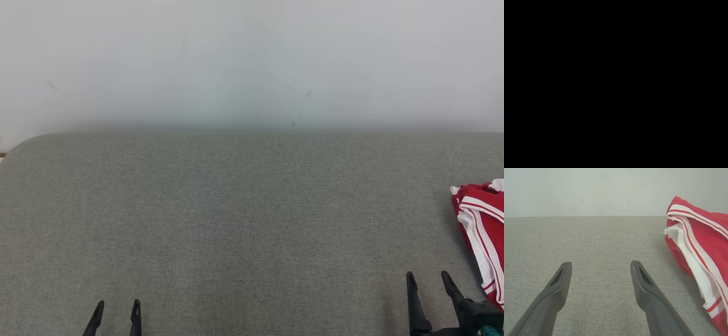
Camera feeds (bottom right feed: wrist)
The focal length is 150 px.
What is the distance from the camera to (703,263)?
0.593 ft

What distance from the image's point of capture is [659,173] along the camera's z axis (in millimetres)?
504

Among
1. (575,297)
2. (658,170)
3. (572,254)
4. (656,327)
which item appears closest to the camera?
(656,327)

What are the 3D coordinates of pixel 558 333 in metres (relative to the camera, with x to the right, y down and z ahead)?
(-0.059, 0.085, 0.151)

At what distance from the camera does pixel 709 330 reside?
0.16 metres

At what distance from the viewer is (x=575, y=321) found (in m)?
0.16

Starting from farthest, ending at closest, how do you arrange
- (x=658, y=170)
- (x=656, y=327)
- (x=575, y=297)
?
(x=658, y=170) > (x=575, y=297) > (x=656, y=327)

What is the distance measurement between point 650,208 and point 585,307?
0.49 meters

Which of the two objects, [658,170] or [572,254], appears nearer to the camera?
[572,254]

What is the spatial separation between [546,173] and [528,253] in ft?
1.25

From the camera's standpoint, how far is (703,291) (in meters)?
0.17

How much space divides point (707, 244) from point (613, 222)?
0.727 ft

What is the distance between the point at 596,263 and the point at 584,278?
0.03 m

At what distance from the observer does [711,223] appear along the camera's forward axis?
19.7 centimetres

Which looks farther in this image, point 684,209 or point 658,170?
point 658,170

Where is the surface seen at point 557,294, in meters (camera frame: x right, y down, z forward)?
(-0.031, 0.023, 0.078)

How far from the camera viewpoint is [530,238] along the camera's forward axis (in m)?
0.28

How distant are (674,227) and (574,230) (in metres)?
0.21

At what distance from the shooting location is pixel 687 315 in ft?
0.57

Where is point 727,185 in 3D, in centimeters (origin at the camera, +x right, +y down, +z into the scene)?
(38.5, -23.2, 52.4)

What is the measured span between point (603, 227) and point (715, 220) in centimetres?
20.6

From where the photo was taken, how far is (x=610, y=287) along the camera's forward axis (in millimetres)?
196

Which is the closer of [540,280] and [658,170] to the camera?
[540,280]
